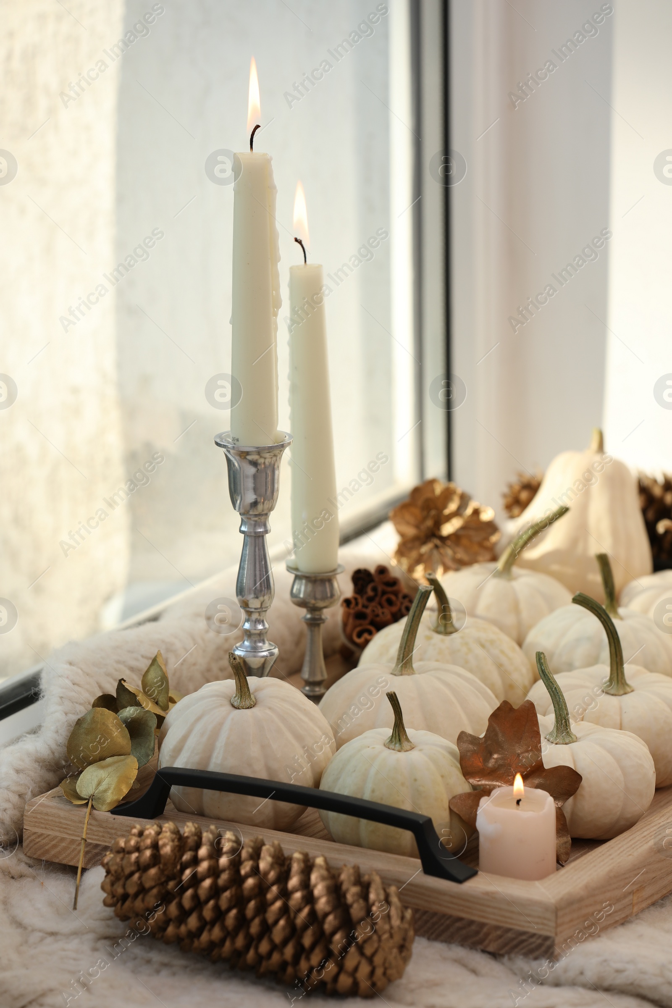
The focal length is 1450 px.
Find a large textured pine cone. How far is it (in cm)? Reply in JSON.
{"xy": [261, 907], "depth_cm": 69.1}
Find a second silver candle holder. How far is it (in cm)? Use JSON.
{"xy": [255, 547], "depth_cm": 85.5}
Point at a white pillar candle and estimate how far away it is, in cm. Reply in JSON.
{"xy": [311, 418], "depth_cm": 88.8}
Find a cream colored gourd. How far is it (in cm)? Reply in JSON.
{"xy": [597, 768], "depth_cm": 77.5}
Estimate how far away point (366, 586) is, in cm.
105.1
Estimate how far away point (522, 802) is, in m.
0.741
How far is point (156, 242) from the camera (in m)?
1.098
